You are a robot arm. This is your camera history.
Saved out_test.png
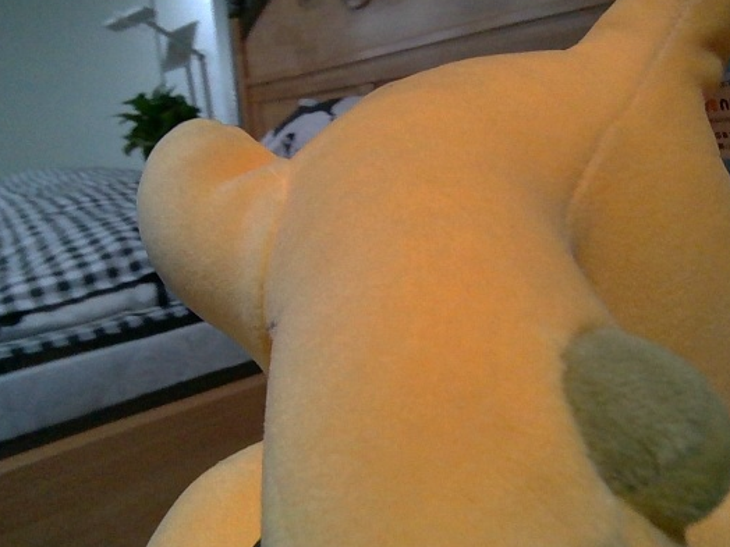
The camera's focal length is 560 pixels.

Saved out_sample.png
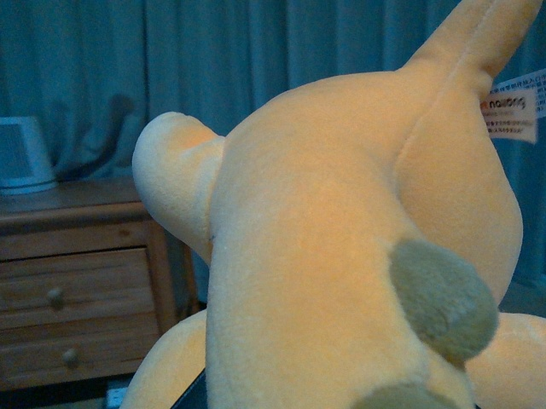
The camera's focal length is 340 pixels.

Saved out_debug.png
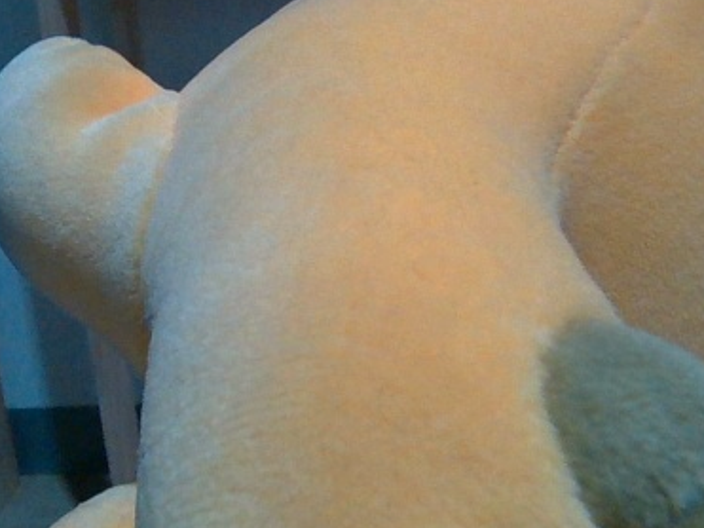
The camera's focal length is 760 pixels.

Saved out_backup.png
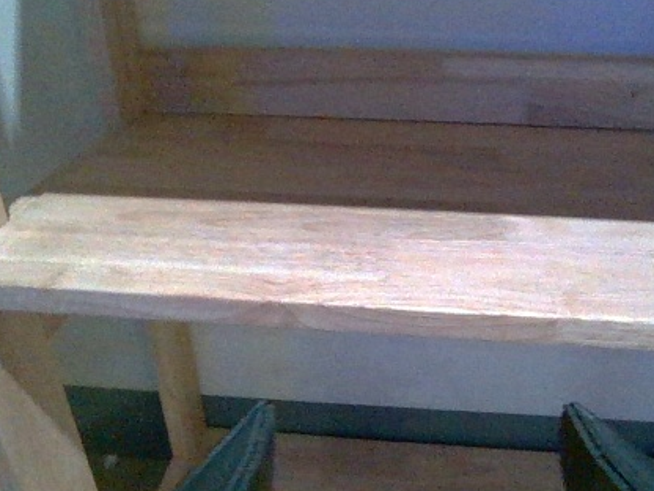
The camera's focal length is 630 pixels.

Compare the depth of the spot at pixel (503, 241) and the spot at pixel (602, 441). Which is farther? the spot at pixel (503, 241)
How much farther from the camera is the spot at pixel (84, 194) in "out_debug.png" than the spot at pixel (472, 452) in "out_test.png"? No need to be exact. 5 centimeters
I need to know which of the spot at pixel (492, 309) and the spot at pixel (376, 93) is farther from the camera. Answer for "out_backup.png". the spot at pixel (376, 93)
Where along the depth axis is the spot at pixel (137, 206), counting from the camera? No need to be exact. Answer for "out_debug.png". about 11 centimeters
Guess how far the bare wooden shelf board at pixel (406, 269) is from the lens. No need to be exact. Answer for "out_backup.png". about 32 centimeters
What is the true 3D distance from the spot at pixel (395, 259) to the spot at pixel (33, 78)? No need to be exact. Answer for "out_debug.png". about 9 centimeters
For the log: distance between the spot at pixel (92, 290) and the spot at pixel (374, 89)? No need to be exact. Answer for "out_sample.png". about 71 centimeters
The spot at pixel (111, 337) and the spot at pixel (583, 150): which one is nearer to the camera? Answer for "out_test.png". the spot at pixel (583, 150)
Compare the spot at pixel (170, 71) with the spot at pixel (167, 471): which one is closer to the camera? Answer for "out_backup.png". the spot at pixel (170, 71)
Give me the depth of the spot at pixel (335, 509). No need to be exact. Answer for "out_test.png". about 6 centimeters
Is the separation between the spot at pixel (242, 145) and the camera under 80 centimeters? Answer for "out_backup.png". yes
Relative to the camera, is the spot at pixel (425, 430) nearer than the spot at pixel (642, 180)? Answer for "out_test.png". yes
